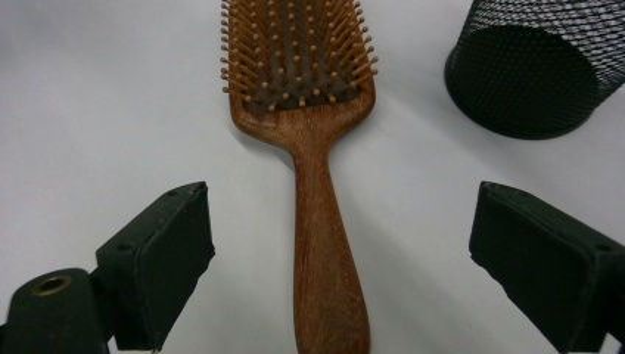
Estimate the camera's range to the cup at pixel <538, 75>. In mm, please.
roughly 140 millimeters
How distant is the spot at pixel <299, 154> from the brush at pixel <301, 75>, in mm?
roughly 45 millimeters
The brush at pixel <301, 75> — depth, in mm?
roughly 174 millimeters
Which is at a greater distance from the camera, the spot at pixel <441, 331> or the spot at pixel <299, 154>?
the spot at pixel <299, 154>
